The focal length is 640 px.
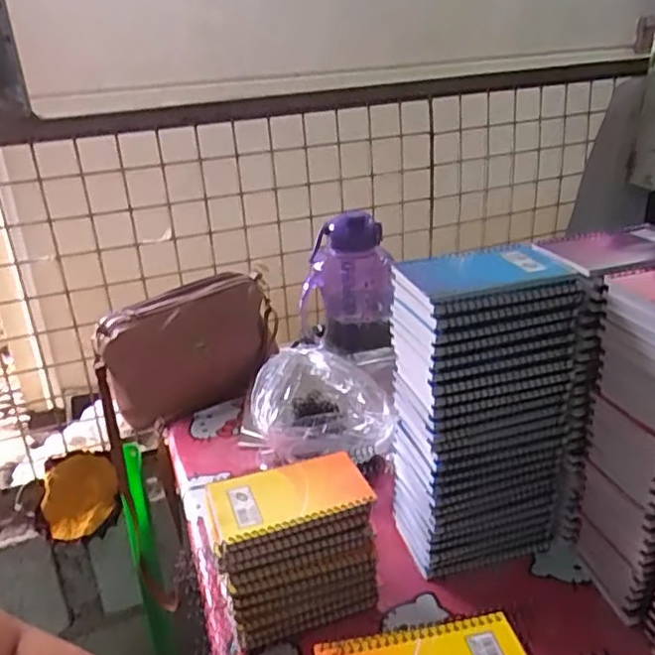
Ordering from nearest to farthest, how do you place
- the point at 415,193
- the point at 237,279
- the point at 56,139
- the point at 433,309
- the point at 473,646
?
the point at 473,646, the point at 433,309, the point at 56,139, the point at 237,279, the point at 415,193

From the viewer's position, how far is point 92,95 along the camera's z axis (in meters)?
2.062

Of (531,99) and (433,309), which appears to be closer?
(433,309)

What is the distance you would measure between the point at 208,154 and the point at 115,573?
2.214 ft

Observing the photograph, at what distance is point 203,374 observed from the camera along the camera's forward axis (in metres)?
0.937

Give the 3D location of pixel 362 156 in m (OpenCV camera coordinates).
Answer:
(0.056, -0.271, 1.023)

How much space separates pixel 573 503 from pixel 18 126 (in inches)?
30.15

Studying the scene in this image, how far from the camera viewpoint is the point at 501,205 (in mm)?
1172

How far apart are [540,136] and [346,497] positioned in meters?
0.871

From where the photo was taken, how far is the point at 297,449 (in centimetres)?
71.5

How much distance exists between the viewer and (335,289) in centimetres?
93.6

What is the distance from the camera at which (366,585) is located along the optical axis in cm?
56.6

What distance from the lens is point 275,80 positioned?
6.893ft

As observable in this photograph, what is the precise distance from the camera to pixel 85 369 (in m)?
0.989

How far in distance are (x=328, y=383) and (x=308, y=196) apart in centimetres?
35.4

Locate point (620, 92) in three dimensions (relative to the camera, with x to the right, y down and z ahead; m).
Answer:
(0.527, -0.422, 1.159)

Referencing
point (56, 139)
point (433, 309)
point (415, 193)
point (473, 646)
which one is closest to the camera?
point (473, 646)

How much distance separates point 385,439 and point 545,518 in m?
0.176

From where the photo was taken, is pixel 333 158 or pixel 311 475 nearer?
pixel 311 475

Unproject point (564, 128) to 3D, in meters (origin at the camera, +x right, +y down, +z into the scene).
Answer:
(0.426, -0.359, 1.162)

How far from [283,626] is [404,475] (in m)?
0.178

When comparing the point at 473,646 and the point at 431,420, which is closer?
the point at 473,646

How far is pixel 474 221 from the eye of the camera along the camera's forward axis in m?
1.156
